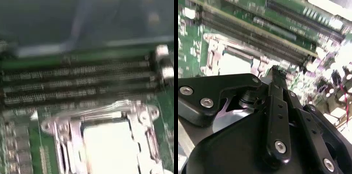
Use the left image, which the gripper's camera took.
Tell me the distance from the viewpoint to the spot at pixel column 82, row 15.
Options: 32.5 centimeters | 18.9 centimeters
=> 18.9 centimeters
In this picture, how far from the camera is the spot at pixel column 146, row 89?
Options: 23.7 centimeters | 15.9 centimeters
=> 23.7 centimeters
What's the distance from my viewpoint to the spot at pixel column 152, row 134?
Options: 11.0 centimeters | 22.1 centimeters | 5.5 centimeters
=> 22.1 centimeters
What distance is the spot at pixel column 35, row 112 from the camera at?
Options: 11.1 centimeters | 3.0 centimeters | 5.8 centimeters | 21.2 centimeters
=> 21.2 centimeters
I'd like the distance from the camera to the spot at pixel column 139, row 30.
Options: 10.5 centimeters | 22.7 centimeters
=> 22.7 centimeters
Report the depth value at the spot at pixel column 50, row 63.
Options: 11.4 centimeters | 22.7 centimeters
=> 22.7 centimeters
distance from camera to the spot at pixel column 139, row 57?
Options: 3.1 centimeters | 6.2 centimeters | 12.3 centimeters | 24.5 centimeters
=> 24.5 centimeters
